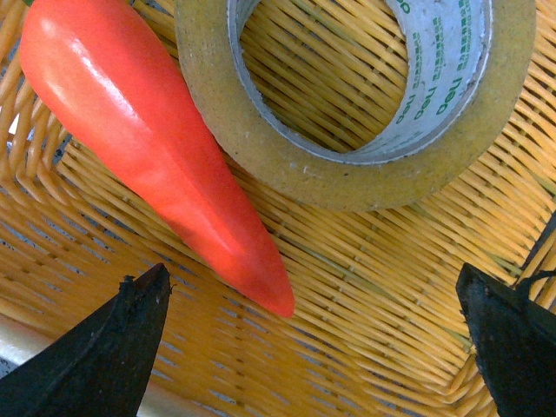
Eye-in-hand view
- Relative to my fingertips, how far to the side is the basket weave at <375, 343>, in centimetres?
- Maybe 3.8 cm to the right.
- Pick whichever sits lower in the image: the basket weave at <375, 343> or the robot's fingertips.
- In the image, the basket weave at <375, 343> appears lower than the robot's fingertips.
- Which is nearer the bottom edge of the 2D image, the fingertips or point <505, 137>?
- The fingertips are nearer the bottom of the 2D image than point <505, 137>.
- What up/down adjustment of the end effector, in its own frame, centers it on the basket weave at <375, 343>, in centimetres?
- Go 7.3 cm down.
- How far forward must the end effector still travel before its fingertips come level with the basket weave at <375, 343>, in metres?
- 0.036 m in the pointing direction.
